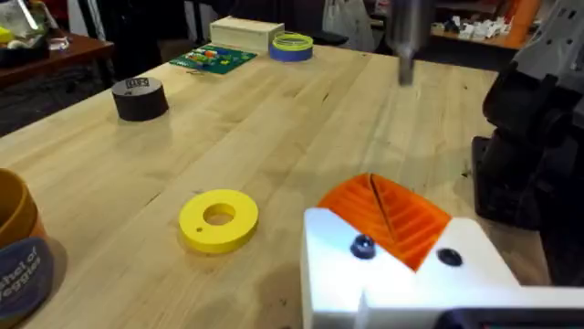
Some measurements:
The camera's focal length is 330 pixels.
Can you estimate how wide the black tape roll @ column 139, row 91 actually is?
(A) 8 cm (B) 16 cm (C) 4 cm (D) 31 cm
A

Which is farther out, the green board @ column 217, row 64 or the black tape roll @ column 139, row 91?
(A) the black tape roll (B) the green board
B

